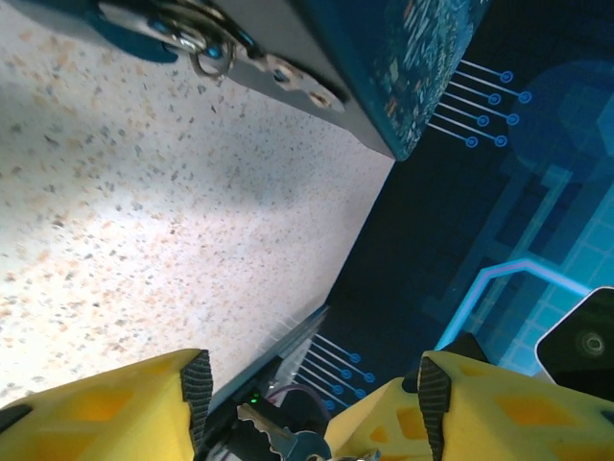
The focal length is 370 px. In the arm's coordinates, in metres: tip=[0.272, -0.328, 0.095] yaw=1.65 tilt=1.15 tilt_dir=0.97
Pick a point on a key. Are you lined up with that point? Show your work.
Key: pixel (303, 446)
Where the gripper would land if it went straight down: (76, 221)
Gap right in the image ≈ -0.032 m (measured in the arm's xy plane; from this camera angle, the point appears right of the landing spot)
Gap up in the image ≈ -0.325 m
Image right, in the arm's axes = (cos(yaw), sin(yaw)) = (cos(1.65), sin(1.65)) = (-0.079, 0.997)
Image up, in the arm's axes = (-sin(yaw), cos(yaw)) = (-0.997, -0.079)
Move = gap right × image right + gap up × image up = -0.032 × (-0.079, 0.997) + (-0.325) × (-0.997, -0.079) = (0.327, -0.006) m
Goal = tip + move = (0.272, -0.328) + (0.327, -0.006) = (0.599, -0.334) m
Length of the move = √(0.327² + (-0.006)²) = 0.327 m
Lined up (within 0.02 m)? 0.327 ≥ 0.02, so no
